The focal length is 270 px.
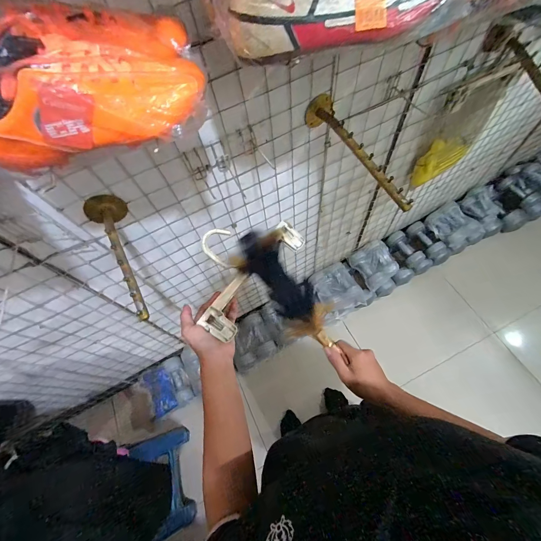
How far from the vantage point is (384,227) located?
4.448 feet

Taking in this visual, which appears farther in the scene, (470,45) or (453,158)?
(453,158)

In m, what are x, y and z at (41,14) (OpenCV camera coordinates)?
(-0.224, -0.251, 0.262)

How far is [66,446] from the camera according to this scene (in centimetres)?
63.1

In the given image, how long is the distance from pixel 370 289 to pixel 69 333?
121.0 cm

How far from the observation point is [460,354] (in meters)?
1.568

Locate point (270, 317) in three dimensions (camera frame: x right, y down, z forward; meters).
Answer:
(-0.001, 0.226, 1.286)

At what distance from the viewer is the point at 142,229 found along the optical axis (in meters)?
0.625

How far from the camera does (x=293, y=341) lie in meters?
1.272

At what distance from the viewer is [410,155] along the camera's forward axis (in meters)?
0.904

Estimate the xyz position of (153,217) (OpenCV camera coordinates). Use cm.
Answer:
(-26.9, -12.2, 61.6)

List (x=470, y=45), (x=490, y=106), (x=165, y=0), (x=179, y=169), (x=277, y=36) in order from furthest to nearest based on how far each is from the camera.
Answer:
(x=490, y=106), (x=470, y=45), (x=179, y=169), (x=165, y=0), (x=277, y=36)

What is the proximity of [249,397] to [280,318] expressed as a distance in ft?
1.300

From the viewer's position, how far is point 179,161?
53.5 cm

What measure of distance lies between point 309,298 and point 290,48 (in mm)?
1068

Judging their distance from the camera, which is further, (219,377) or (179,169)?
(179,169)

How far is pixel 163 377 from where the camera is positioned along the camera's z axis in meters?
1.261

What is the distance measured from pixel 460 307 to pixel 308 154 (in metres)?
1.284

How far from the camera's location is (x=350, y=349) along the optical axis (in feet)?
1.511

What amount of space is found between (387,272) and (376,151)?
2.119ft

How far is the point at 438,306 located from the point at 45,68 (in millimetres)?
1830

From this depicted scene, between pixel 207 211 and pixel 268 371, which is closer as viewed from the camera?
pixel 207 211

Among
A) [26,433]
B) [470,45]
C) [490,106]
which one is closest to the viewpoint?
[470,45]
